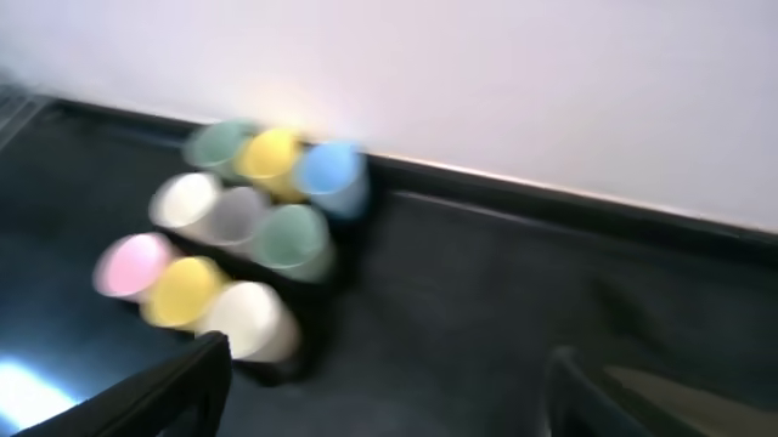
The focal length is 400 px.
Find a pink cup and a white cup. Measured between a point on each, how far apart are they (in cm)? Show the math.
Pink cup: at (136, 259), depth ≈ 45.2 cm
White cup: at (249, 315), depth ≈ 39.1 cm
Offset across the image ≈ 15.8 cm
Depth offset = 45.2 - 39.1 = 6.1 cm
Straight-line distance = sqrt(offset across the image^2 + depth offset^2) = sqrt(15.8^2 + 6.1^2) = 16.9 cm
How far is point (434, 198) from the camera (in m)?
0.500
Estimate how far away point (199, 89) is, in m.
0.521
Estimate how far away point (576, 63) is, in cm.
29.8
